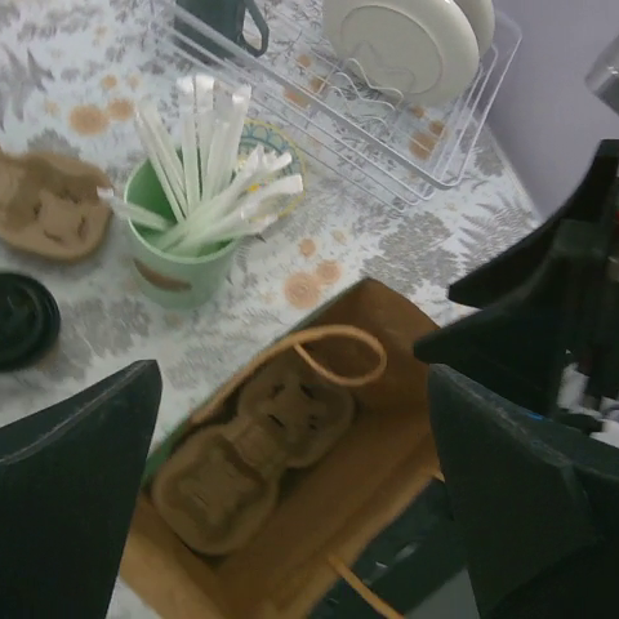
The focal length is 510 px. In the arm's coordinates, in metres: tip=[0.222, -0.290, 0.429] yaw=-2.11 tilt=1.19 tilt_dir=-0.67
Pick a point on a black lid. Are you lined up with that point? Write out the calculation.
Black lid: pixel (3, 315)
Where the gripper would land, going straight down: (181, 438)
Error right in the picture ≈ -0.154 m
Error up in the picture ≈ 0.091 m
Picture right, in the arm's axes = (cos(yaw), sin(yaw)) = (cos(-2.11), sin(-2.11)) = (-0.513, -0.858)
Picture up, in the arm's axes = (-sin(yaw), cos(yaw)) = (0.858, -0.513)
Move = error right × picture right + error up × picture up = -0.154 × (-0.513, -0.858) + 0.091 × (0.858, -0.513) = (0.157, 0.085) m
Target = tip + move = (0.222, -0.290) + (0.157, 0.085) = (0.379, -0.205) m
Length of the move = √(0.157² + 0.085²) = 0.179 m
Lined up (within 0.02 m)? 0.179 ≥ 0.02, so no
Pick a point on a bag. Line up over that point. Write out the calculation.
Bag: pixel (335, 503)
Where the gripper would land, going straight down: (181, 438)
Error right in the picture ≈ 0.108 m
Error up in the picture ≈ -0.053 m
Picture right, in the arm's axes = (cos(yaw), sin(yaw)) = (cos(-2.11), sin(-2.11)) = (-0.513, -0.858)
Picture up, in the arm's axes = (-sin(yaw), cos(yaw)) = (0.858, -0.513)
Move = error right × picture right + error up × picture up = 0.108 × (-0.513, -0.858) + (-0.053) × (0.858, -0.513) = (-0.101, -0.065) m
Target = tip + move = (0.222, -0.290) + (-0.101, -0.065) = (0.121, -0.355) m
Length of the move = √((-0.101)² + (-0.065)²) = 0.120 m
Already lined up (within 0.02 m)? 0.120 ≥ 0.02, so no
